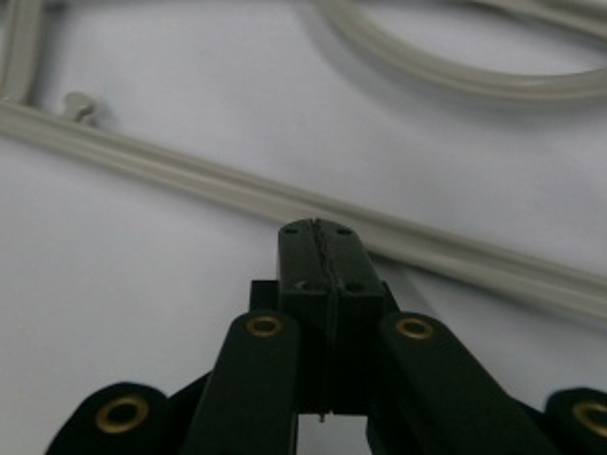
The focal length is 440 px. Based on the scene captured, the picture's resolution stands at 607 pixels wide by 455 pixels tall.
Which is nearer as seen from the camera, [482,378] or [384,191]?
[482,378]

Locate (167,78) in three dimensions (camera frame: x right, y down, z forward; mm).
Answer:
(-50, -55, 157)

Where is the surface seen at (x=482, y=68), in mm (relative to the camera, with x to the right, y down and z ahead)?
(61, -55, 156)

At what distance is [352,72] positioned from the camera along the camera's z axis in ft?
0.512

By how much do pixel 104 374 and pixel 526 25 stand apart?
0.597 feet

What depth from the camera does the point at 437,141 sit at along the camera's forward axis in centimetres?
14.7

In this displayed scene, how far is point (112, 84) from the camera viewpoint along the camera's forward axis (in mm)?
156

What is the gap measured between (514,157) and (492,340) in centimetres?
5.8

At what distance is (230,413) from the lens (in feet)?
0.170

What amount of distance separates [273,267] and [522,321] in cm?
7.1

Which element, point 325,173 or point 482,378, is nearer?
point 482,378

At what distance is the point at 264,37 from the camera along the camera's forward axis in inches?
6.37

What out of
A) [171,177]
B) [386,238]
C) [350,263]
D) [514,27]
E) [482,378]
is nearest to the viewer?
[482,378]

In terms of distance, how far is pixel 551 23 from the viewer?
16.1 cm

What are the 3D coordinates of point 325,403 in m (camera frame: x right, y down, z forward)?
(0.004, 0.030, 0.076)

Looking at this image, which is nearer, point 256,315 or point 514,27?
point 256,315

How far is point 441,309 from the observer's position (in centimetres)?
12.8

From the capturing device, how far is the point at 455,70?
0.509 ft

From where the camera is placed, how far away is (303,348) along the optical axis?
74 mm

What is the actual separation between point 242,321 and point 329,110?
100 millimetres

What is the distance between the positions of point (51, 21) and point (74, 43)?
0.017m

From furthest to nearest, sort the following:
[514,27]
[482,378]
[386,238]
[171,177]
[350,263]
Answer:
[514,27] > [171,177] > [386,238] > [350,263] > [482,378]

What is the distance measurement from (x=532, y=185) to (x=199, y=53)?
12.2 cm
